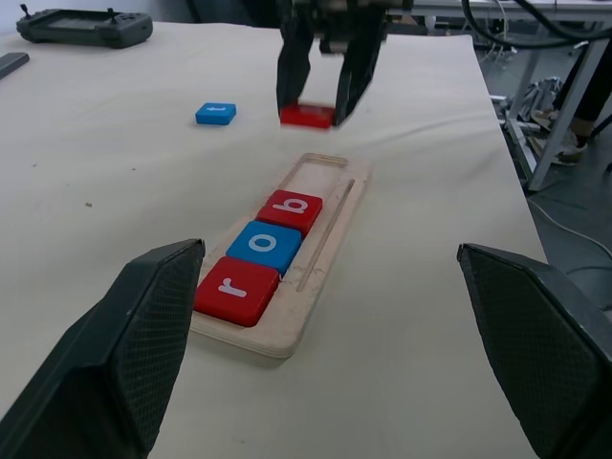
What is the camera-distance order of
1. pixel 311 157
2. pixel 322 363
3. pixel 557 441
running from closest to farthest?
1. pixel 557 441
2. pixel 322 363
3. pixel 311 157

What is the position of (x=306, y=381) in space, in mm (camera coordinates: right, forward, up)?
(0, 162, -64)

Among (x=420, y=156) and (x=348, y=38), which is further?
(x=420, y=156)

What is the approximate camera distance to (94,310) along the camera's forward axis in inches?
2.44

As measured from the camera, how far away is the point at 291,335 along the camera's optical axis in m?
0.17

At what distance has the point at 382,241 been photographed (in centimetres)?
23.8

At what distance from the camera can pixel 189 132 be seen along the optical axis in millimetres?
354

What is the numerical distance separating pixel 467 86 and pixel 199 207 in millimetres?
362

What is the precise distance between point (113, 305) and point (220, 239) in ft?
0.57

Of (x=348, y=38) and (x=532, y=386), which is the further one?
(x=348, y=38)

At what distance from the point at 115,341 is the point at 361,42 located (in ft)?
0.73

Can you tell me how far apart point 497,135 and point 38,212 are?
14.96 inches

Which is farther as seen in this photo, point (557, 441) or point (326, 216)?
point (326, 216)

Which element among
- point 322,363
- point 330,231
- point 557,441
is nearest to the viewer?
point 557,441

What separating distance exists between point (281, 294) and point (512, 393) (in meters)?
0.12

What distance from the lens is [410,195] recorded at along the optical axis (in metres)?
0.28

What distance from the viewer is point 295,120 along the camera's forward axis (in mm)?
242

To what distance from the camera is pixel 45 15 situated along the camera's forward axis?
572mm

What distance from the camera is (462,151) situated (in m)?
0.33

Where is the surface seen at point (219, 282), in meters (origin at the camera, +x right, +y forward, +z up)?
(-0.041, 0.180, -0.024)

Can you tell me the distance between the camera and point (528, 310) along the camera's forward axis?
0.07m

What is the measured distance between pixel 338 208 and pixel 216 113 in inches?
7.32

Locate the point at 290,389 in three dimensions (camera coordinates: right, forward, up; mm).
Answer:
(-7, 159, -66)
